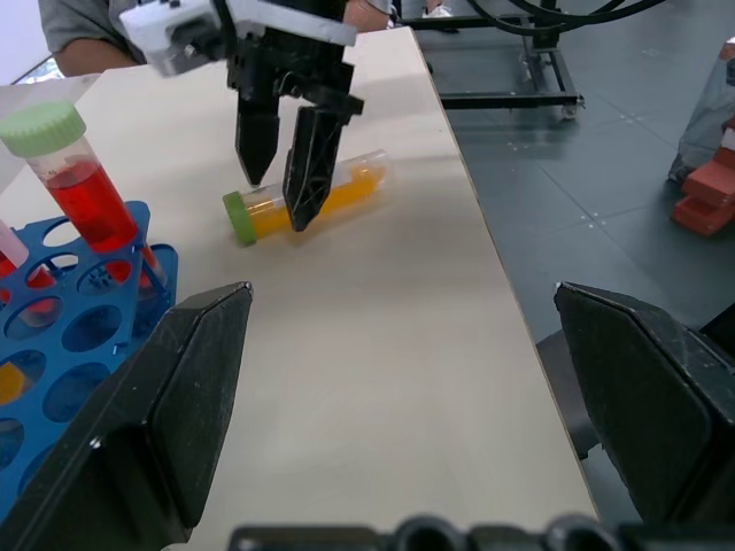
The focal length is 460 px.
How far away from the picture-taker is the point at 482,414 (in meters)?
0.20

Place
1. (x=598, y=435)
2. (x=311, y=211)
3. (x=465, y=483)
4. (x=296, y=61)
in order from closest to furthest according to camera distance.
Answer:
1. (x=598, y=435)
2. (x=465, y=483)
3. (x=296, y=61)
4. (x=311, y=211)

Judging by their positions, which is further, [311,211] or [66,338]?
[311,211]

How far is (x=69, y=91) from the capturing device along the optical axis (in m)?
0.54

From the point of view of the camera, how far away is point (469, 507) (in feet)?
0.56

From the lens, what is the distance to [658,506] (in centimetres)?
6.9

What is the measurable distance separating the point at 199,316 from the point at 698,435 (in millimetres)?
76

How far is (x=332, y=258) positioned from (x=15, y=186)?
30.6cm

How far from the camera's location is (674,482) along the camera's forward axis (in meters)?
0.07

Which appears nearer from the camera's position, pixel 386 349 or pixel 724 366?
pixel 724 366

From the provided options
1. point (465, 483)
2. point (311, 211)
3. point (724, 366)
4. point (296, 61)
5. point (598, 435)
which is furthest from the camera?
point (311, 211)

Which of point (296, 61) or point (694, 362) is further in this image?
point (296, 61)

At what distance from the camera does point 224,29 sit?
209 millimetres

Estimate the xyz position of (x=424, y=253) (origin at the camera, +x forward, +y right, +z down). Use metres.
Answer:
(0.274, 0.035, -0.015)

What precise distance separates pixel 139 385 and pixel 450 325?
0.617 ft

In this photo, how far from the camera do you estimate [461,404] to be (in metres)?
0.20

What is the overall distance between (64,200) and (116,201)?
2.3 centimetres

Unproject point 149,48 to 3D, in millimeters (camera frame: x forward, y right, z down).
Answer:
(208, -101, -107)

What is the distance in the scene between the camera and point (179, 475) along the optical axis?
0.212ft

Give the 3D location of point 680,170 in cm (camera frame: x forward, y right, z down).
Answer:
(127.6, 90.4, -30.9)

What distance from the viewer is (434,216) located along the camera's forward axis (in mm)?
296

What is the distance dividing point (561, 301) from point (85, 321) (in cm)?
21.3

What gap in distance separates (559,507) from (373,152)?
0.814 feet
